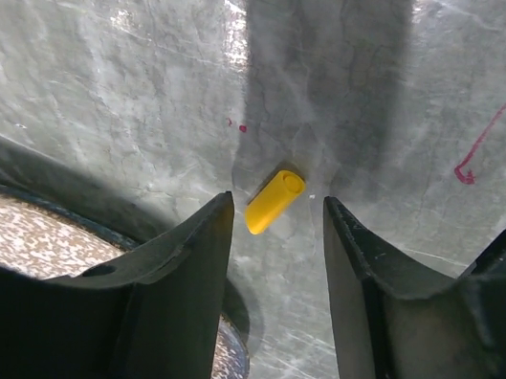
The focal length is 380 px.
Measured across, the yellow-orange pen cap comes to 1.2 cm.
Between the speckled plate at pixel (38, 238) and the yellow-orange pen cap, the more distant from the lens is the speckled plate.
